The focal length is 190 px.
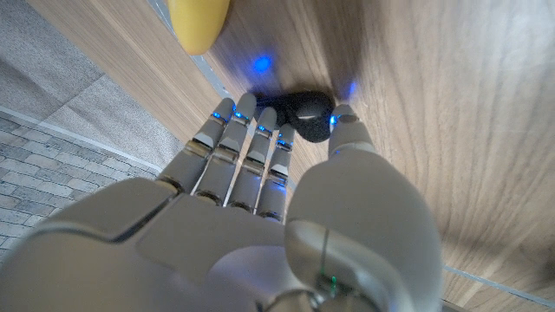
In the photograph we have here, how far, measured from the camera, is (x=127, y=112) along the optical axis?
0.390 metres

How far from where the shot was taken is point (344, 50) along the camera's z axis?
0.118 metres

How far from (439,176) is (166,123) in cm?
43.1

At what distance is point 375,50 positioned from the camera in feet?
0.363

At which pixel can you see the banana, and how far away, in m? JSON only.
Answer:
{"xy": [199, 21], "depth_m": 0.118}

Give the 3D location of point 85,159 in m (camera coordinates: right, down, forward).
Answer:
(-0.345, -0.003, 0.353)

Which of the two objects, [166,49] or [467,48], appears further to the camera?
[166,49]

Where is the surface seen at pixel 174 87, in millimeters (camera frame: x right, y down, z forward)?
(-132, -90, 258)

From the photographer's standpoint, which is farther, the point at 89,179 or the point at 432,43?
the point at 89,179

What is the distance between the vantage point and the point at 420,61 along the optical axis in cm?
10.5

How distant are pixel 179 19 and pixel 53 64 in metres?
0.358

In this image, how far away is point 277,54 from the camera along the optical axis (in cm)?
14.2

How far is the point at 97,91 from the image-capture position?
35.1 cm

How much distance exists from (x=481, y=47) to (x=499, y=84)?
0.023m

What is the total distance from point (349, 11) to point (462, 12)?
0.048 m

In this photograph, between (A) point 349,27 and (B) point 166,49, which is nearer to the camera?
(A) point 349,27

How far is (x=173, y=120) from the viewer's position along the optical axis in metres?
0.354

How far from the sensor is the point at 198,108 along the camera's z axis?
27.4 centimetres
